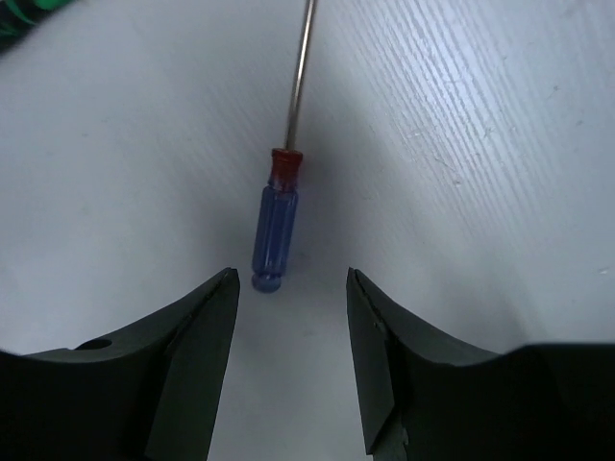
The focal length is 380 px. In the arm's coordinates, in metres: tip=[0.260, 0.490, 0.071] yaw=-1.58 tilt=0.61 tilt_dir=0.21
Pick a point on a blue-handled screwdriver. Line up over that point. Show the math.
Blue-handled screwdriver: pixel (274, 231)
Going straight down, the gripper lands at: (310, 241)
Gap right in the picture ≈ -0.016 m
Gap up in the picture ≈ 0.008 m
Picture right, in the arm's axes = (cos(yaw), sin(yaw)) = (cos(-1.58), sin(-1.58)) = (-0.009, -1.000)
Picture up, in the arm's axes = (-sin(yaw), cos(yaw)) = (1.000, -0.009)
Move = gap right × picture right + gap up × picture up = -0.016 × (-0.009, -1.000) + 0.008 × (1.000, -0.009) = (0.008, 0.016) m
Target = tip + move = (0.260, 0.490) + (0.008, 0.016) = (0.268, 0.506) m
Distance to move = √(0.008² + 0.016²) = 0.018 m
Lined up to begin with (within 0.02 m)? 0.018 < 0.02, so yes
